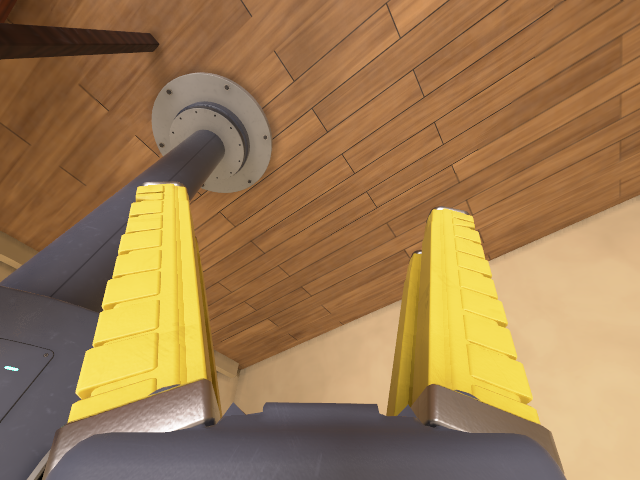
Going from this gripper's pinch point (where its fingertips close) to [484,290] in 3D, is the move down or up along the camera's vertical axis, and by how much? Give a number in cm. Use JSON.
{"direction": "down", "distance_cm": 2.3}

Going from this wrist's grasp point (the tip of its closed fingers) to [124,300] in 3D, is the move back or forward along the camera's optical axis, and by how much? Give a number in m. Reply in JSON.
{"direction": "back", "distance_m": 0.078}

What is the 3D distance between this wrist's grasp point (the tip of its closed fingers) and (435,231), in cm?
6.4

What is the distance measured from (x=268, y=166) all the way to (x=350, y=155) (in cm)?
42.8

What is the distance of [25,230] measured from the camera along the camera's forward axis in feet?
5.073

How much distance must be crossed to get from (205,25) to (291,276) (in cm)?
138.9

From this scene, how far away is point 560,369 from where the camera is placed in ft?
4.103

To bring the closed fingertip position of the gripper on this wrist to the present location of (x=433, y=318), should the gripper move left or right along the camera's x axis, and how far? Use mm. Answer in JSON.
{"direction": "right", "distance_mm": 39}

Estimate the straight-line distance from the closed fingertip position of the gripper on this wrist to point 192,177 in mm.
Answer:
835

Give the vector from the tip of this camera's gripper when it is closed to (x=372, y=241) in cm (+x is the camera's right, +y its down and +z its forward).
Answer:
(34.2, 1.6, 153.6)

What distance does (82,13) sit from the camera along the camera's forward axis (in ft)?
3.238

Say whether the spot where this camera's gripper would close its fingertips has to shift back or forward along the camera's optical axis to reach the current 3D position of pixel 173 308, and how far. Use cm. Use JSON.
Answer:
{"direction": "back", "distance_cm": 7.7}

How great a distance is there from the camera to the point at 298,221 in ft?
5.161

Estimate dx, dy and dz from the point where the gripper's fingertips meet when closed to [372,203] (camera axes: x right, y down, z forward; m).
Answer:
(0.309, -0.204, 1.370)

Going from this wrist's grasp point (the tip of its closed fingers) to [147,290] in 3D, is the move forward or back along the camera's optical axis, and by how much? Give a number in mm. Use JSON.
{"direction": "back", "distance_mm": 75}

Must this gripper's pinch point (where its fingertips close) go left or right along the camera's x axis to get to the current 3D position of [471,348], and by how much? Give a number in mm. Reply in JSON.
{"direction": "right", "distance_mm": 45}

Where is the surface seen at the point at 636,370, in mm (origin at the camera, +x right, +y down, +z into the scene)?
(1341, 553, 1112)

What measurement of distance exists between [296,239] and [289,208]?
22.6 centimetres

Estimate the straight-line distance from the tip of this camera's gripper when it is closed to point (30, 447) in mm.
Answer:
403

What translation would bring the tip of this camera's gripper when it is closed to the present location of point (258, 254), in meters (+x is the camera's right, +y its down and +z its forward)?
(-0.397, 0.101, 1.569)
